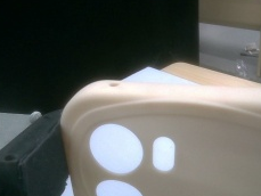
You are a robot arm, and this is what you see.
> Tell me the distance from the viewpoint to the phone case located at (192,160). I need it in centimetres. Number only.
7.7
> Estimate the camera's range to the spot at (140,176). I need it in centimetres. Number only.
8.3
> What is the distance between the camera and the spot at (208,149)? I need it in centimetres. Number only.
7.5
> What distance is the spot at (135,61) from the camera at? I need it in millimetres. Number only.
1425
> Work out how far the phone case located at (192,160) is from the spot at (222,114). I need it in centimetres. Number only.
1.8
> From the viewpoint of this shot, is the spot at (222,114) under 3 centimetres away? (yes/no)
No
